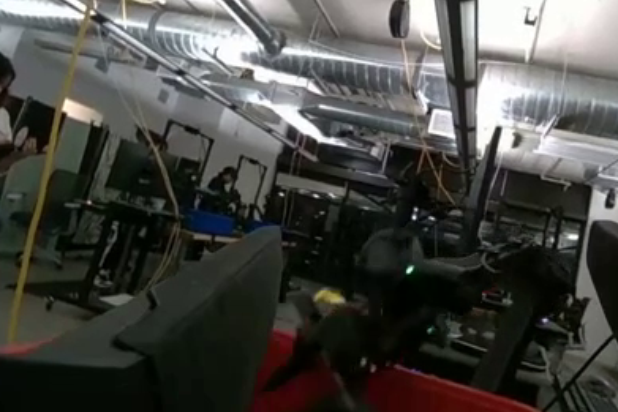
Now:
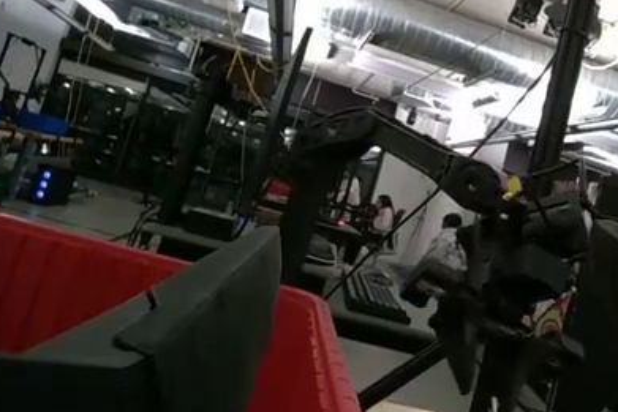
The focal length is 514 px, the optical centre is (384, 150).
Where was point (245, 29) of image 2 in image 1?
[431, 129]
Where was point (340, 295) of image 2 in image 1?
[558, 409]
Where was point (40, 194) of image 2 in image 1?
hidden
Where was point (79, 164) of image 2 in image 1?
[293, 265]
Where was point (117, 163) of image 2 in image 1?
[323, 262]
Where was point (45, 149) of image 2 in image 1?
hidden
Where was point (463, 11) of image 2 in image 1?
out of view
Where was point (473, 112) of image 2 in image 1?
out of view
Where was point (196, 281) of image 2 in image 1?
on the gripper
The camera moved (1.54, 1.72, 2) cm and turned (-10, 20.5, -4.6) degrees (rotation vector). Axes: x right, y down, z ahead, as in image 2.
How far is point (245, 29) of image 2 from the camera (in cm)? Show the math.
Same point in image 1: (431, 129)
Lens distortion: small
Without the rotation = (431, 129) rotated by (10, -20.5, 4.6) degrees = (248, 31)
Shift in x = 248 - 245 = 3 px, too small to triangulate
Depth by eye ~ 488.9 cm
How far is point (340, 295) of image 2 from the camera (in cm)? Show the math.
Same point in image 1: (558, 409)
Lens distortion: small
Without the rotation = (558, 409) rotated by (10, -20.5, 4.6) degrees = (347, 300)
Shift in x = 347 - 340 = 7 px, too small to triangulate
Depth by eye ~ 127.4 cm
